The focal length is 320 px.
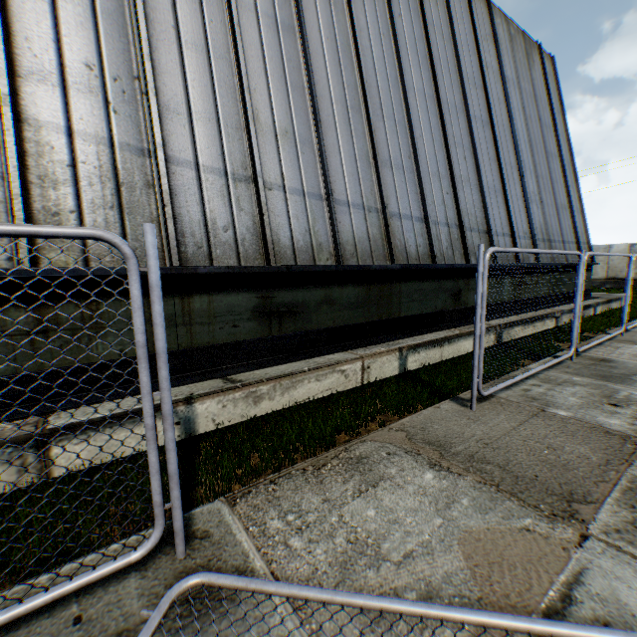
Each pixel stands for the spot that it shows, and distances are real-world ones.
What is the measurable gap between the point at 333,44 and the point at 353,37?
710 mm

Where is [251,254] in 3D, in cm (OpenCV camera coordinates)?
(-105, -100, 496)

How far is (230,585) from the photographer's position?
6.40 ft

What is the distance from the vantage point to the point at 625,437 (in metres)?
3.56

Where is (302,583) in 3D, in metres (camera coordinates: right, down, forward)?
(-0.10, 1.65, 1.98)

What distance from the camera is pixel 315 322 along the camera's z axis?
18.7 feet

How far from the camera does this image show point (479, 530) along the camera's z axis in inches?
92.7

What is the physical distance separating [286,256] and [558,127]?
15936 mm

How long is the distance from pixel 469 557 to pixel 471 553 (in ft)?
0.13

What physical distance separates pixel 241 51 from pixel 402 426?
6.26m

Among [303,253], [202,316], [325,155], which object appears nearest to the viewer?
[202,316]

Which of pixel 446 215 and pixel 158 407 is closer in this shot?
pixel 158 407

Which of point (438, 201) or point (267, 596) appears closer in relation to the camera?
point (267, 596)

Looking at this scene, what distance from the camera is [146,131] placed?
4.32m

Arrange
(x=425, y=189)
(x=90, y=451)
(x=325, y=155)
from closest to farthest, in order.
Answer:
(x=90, y=451) < (x=325, y=155) < (x=425, y=189)

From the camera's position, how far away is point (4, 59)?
347cm

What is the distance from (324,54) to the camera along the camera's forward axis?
643 cm

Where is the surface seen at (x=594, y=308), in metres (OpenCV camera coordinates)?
(10.81, -0.41, 12.46)

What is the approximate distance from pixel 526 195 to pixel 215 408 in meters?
12.1

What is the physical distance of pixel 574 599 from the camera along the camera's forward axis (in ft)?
6.06

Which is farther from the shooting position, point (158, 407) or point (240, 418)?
point (240, 418)

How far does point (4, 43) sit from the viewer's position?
3510 mm

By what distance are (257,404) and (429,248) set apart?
18.2ft
